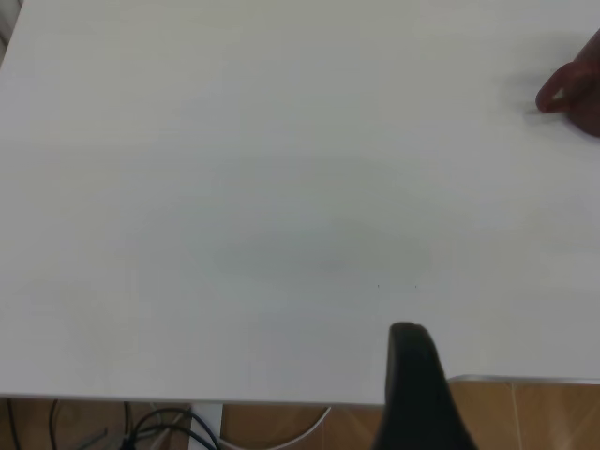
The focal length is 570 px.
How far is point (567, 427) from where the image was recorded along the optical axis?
122.9cm

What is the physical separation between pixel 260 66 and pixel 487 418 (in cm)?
96.0

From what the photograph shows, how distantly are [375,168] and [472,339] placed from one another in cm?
18.3

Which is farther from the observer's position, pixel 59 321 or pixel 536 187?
pixel 536 187

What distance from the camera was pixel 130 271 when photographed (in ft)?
1.680

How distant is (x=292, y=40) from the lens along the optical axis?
62.1 centimetres

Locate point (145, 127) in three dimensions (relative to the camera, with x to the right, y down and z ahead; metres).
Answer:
(-0.160, -0.104, 0.575)

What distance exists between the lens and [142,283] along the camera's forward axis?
0.507 metres

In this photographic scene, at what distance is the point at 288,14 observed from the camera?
63.7cm

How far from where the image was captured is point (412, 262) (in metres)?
0.513

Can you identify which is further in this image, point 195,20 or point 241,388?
point 195,20

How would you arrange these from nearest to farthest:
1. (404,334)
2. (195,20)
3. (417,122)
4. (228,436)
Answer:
(404,334) → (417,122) → (195,20) → (228,436)

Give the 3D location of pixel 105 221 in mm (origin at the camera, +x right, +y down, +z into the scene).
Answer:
(-185, -9, 533)

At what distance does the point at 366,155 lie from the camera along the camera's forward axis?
0.561 meters

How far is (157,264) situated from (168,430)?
847mm

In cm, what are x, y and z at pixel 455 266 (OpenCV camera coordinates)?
(13.2, 3.1, 51.1)

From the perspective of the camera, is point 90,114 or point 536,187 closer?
point 536,187

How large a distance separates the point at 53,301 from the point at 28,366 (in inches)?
2.23

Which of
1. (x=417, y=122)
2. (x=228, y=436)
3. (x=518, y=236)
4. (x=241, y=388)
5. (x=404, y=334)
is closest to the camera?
(x=404, y=334)

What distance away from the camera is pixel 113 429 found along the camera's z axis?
1267 millimetres

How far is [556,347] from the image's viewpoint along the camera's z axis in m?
0.481

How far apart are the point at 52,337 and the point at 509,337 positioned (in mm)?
384

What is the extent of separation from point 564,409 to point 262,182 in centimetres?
101.2
